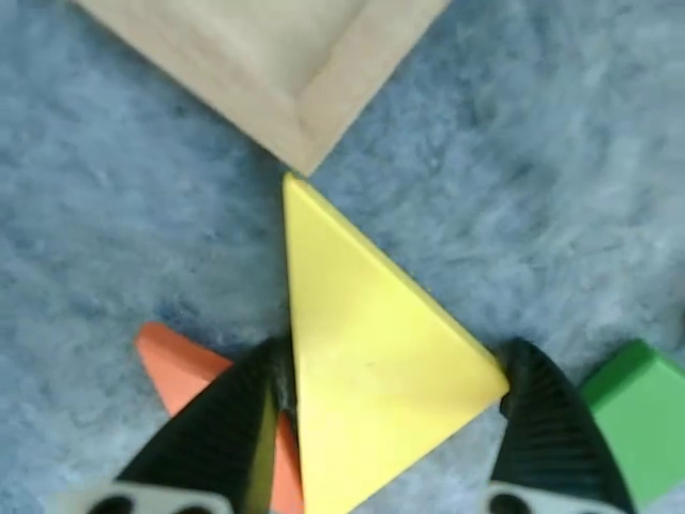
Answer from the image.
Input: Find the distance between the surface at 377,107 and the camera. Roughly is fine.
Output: About 9 cm.
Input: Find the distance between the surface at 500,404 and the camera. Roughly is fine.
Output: About 11 cm.
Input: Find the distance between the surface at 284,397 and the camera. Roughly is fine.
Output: About 11 cm.
